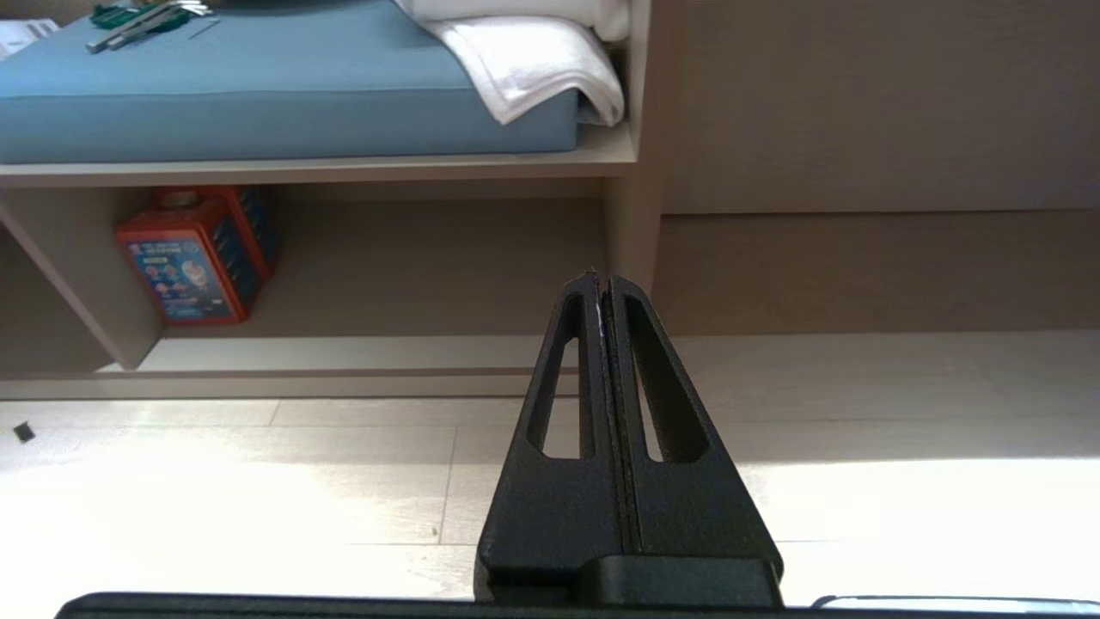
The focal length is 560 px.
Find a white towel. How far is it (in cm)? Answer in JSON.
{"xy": [528, 57], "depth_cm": 61.9}
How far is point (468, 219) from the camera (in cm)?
116.8
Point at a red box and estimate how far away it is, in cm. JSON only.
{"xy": [181, 242], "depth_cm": 86.9}
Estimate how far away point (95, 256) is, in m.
0.832
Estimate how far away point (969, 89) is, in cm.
107.5
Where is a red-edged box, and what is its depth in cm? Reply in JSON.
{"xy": [242, 199], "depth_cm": 97.5}
